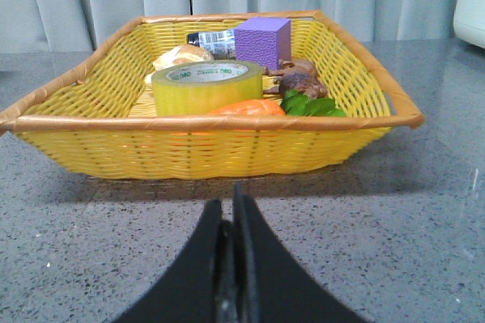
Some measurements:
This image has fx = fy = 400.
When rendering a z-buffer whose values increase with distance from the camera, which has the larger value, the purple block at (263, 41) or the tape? the purple block
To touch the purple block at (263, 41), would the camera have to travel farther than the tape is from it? yes
